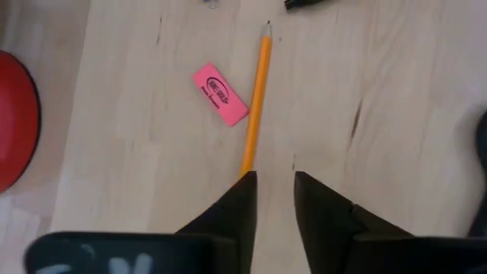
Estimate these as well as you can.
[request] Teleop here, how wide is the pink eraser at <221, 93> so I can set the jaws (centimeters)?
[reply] 1.9 centimeters
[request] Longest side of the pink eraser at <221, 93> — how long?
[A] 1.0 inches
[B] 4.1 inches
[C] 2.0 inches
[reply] C
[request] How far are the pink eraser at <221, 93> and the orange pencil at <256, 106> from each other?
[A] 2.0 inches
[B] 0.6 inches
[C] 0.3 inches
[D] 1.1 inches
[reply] D
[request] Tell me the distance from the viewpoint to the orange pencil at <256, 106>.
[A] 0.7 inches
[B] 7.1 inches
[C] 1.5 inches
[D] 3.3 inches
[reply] B
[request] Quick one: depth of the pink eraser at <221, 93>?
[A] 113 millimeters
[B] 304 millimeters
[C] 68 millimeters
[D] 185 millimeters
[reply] D
